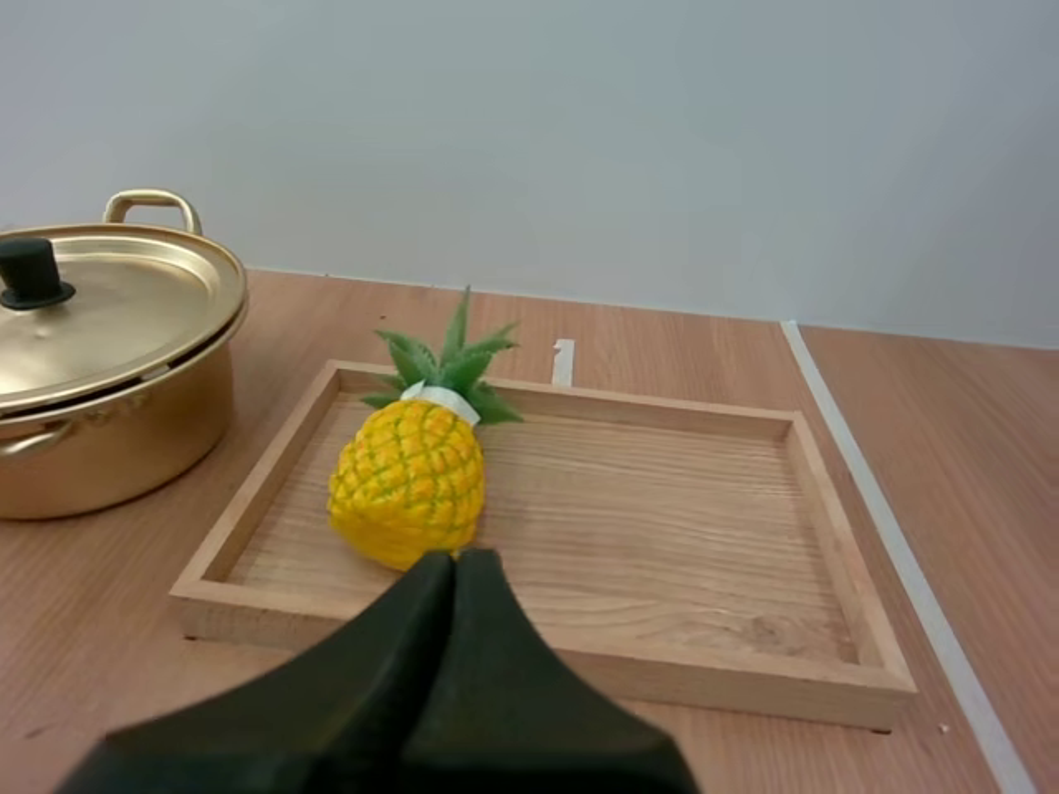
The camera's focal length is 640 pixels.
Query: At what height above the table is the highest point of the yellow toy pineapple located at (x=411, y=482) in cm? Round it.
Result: The top of the yellow toy pineapple located at (x=411, y=482) is 7 centimetres above the table.
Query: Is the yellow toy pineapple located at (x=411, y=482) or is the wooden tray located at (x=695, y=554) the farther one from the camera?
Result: Depth comparison of the yellow toy pineapple located at (x=411, y=482) and the wooden tray located at (x=695, y=554): the farther is the wooden tray.
